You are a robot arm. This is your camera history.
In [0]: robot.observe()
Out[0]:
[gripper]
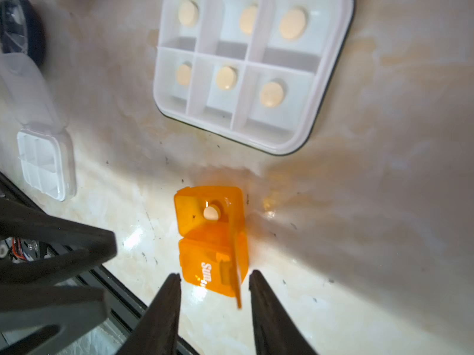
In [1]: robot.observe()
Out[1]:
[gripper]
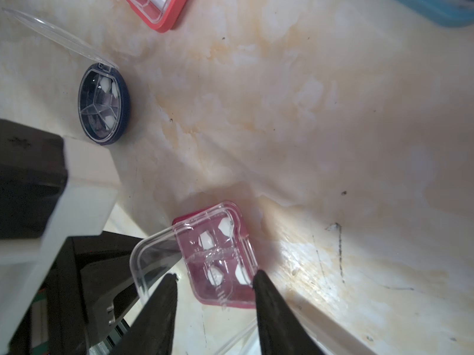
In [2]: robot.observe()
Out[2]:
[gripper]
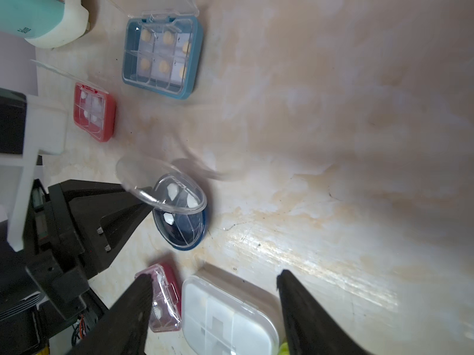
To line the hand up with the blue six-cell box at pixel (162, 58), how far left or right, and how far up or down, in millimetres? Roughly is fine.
62 millimeters left and 96 millimeters up
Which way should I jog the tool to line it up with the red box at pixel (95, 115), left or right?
Left
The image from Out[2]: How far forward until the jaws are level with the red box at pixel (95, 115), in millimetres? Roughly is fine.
About 258 millimeters
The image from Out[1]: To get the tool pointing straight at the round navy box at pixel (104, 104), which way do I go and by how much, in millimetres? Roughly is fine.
115 millimeters left and 56 millimeters up
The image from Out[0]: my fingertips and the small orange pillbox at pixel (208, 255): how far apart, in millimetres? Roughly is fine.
About 23 millimeters
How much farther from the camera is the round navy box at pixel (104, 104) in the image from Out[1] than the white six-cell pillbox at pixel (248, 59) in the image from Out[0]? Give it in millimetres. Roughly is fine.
110 millimeters
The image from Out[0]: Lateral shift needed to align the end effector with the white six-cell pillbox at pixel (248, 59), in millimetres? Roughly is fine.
14 millimeters right
